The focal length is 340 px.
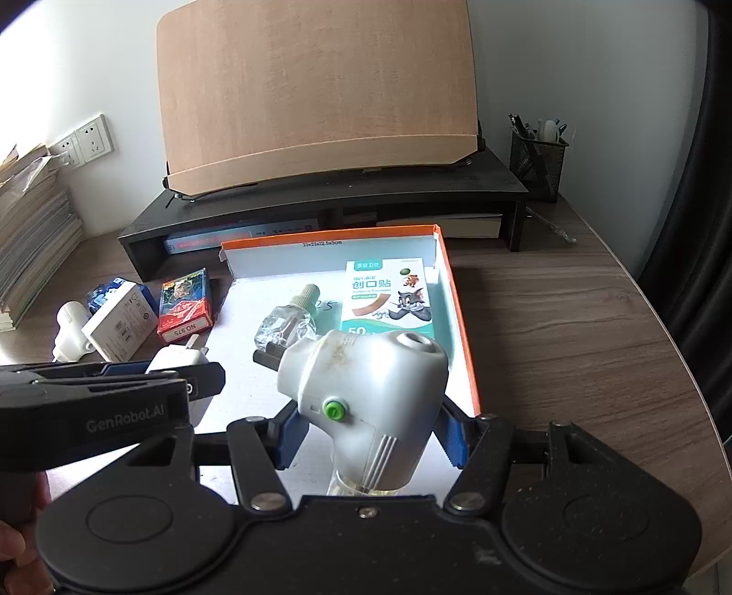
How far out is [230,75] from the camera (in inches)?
11.83

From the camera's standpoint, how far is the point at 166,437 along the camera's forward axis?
0.077 metres

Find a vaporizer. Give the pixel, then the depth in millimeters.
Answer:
(366, 389), 108 millimeters

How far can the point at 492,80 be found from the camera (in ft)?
1.289

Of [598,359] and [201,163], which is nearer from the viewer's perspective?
[598,359]

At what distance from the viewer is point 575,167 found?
18.86 inches

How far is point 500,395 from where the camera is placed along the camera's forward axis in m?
0.239

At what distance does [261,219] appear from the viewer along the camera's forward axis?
0.398m

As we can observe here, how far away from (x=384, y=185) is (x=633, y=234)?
611mm

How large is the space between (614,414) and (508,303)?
5.71 inches

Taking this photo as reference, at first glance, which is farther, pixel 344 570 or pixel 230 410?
pixel 230 410

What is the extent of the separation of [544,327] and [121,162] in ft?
2.355

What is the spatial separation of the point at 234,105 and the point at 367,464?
40.1 centimetres

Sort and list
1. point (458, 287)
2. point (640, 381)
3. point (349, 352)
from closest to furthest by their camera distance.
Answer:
1. point (349, 352)
2. point (640, 381)
3. point (458, 287)

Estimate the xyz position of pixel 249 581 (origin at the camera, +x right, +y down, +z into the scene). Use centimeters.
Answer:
(-1.7, 3.8, 3.7)

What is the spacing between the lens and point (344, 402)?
11.0 centimetres

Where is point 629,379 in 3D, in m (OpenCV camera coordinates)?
(0.226, 0.051, 0.228)

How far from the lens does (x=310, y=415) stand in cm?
11.4
